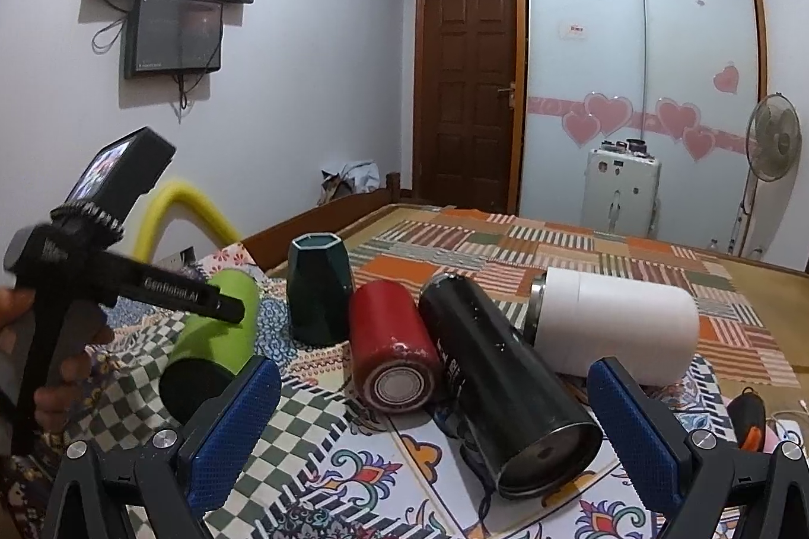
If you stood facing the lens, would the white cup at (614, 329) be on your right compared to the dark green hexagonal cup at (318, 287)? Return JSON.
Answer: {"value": "no"}
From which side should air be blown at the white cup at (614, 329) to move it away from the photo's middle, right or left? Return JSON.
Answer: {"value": "left"}
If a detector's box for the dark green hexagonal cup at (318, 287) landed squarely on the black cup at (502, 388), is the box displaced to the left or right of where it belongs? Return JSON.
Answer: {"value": "right"}
